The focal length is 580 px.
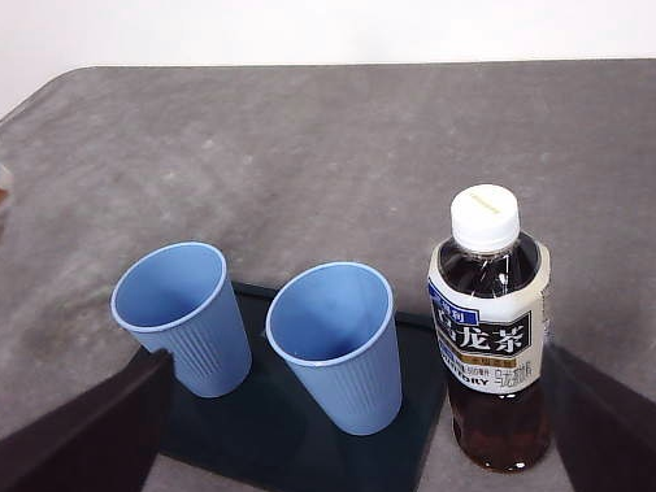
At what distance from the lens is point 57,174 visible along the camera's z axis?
77.3cm

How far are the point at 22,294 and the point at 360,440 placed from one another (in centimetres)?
40.1

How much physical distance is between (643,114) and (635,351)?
11.50 inches

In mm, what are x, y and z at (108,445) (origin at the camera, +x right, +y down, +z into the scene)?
(-35, 32, 98)

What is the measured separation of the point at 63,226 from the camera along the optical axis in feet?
2.26

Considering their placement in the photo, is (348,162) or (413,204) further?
(348,162)

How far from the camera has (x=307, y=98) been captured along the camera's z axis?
76.9 cm

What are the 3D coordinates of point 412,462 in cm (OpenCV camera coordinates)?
(5.7, 14.5, 39.5)

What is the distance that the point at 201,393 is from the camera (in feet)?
1.53

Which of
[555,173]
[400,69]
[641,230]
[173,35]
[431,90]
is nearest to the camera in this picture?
[641,230]

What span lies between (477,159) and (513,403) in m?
0.34

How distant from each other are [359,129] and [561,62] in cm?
25.8

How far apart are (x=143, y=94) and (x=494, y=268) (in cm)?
74.5

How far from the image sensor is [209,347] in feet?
1.39

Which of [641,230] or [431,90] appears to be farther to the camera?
[431,90]

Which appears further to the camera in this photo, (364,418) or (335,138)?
(335,138)

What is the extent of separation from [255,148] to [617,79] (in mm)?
425

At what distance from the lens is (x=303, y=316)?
40.8 centimetres

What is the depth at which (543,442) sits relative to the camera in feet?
1.21

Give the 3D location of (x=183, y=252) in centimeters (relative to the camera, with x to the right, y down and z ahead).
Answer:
(-10.9, 0.5, 44.9)

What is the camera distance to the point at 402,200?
1.926 ft

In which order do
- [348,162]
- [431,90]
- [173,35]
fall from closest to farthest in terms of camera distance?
1. [348,162]
2. [431,90]
3. [173,35]

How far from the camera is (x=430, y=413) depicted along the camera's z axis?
1.363 feet
